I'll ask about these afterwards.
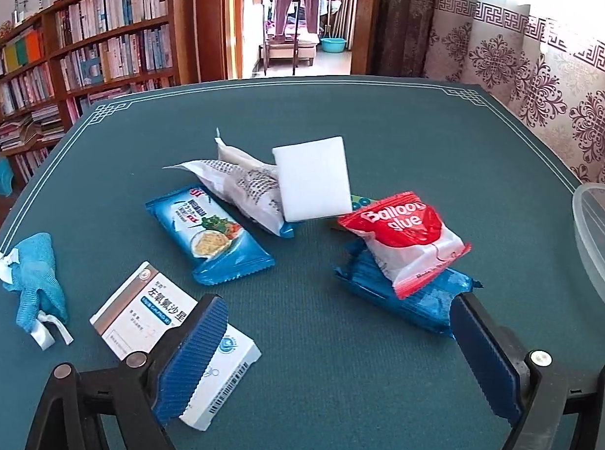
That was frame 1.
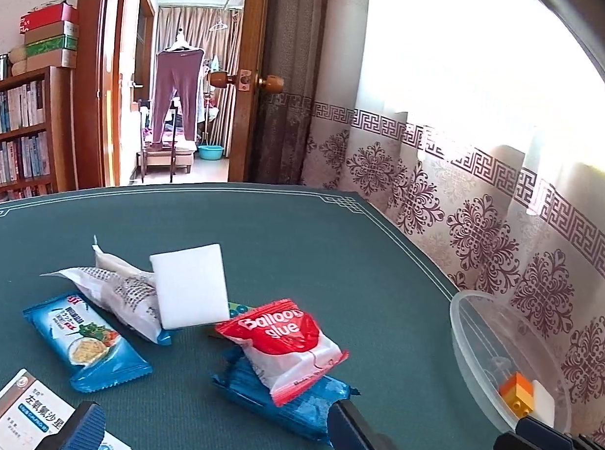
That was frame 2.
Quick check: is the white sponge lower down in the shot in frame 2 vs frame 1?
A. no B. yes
B. yes
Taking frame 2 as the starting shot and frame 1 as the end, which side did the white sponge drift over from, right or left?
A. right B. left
B. left
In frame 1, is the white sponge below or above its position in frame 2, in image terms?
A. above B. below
A. above
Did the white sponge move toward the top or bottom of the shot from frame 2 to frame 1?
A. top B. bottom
A. top
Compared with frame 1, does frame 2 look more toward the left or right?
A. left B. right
B. right
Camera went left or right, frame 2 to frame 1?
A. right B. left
B. left
